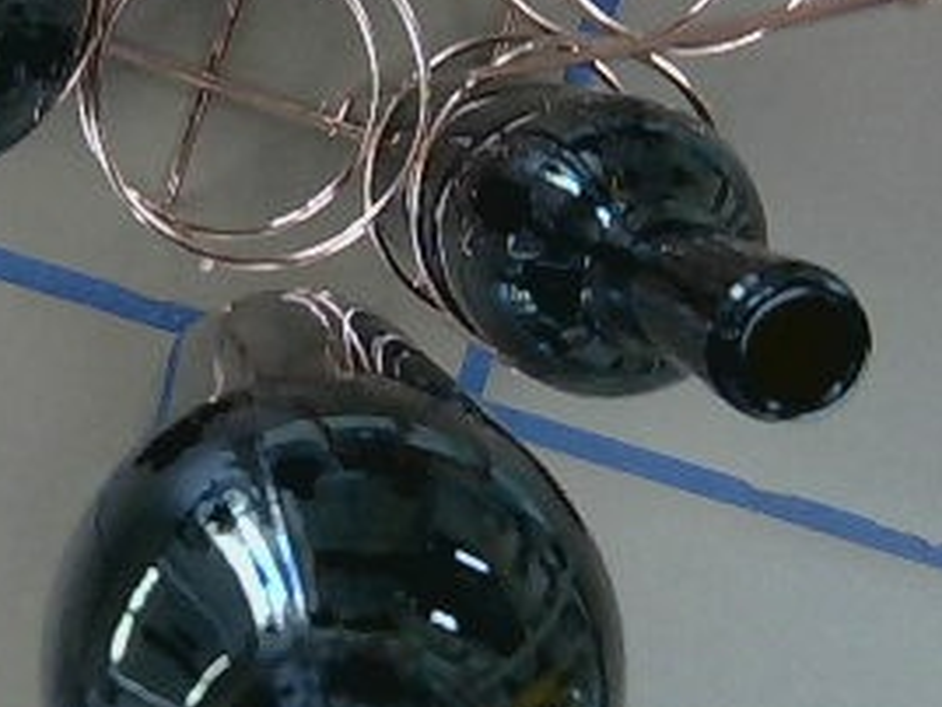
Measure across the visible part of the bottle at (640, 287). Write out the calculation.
True size ~ 6.6 cm
Endpoints: (626, 392), (665, 111)
Apparent size = sqrt((665 - 626)**2 + (392 - 111)**2) = 284 px
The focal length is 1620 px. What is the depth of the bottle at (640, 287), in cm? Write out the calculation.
Depth = focal length * true size / apparent size = 1620 * 6.6 / 284 = 37.6 cm
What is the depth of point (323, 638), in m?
0.173
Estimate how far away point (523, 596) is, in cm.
18.2
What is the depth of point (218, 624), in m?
0.179
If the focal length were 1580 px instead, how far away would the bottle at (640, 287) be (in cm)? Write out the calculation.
Depth = focal length * true size / apparent size = 1580 * 6.6 / 284 = 36.7 cm
